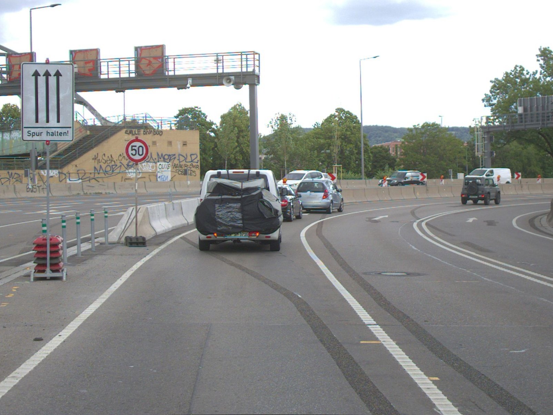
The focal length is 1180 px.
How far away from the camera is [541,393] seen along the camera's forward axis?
9.19 m

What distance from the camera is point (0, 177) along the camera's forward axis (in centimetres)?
7782

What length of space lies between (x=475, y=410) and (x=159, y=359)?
3.38 metres

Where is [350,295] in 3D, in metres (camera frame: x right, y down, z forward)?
(1.07, 1.26, 17.12)

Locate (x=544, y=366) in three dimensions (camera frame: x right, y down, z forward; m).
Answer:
(2.39, 1.41, 10.63)

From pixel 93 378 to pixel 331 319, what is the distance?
4.97 metres

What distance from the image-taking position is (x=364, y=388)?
30.8 feet

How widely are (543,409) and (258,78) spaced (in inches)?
1916

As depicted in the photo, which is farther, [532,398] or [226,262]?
[226,262]

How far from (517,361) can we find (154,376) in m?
3.45

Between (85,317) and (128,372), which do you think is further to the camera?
(85,317)

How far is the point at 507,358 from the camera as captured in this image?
36.3 ft

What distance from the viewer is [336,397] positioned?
29.1 feet

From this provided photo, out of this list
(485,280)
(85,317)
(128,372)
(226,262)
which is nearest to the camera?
(128,372)

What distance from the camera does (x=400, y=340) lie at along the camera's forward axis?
1230 cm

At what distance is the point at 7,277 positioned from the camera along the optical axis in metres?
20.3

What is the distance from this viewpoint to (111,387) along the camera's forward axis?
30.1ft

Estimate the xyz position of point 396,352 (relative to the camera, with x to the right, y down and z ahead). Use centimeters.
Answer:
(115, 138, 1133)

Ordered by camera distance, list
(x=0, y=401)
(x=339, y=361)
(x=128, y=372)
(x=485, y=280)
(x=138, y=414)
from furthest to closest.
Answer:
(x=485, y=280)
(x=339, y=361)
(x=128, y=372)
(x=0, y=401)
(x=138, y=414)

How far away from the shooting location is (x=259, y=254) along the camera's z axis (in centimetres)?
2657

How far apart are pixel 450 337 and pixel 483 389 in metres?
3.11

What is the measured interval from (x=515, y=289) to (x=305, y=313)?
5.18m
